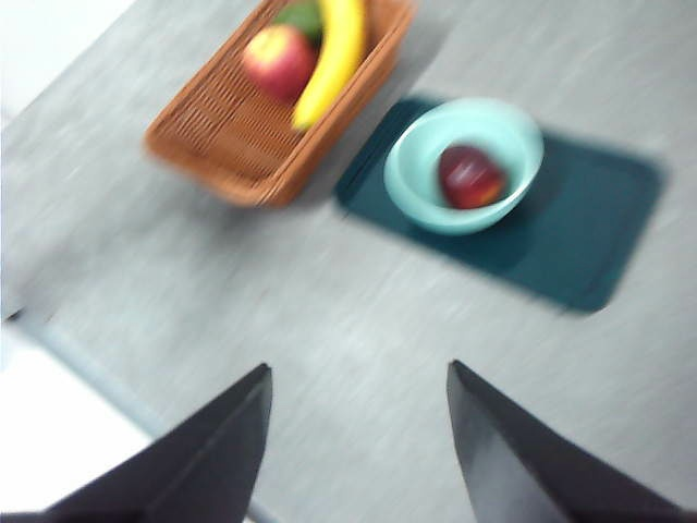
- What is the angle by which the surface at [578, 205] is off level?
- 1°
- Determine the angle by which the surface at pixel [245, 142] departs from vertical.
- 89°
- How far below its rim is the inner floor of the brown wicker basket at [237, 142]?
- 5 centimeters
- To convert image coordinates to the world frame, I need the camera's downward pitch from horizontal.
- 58°
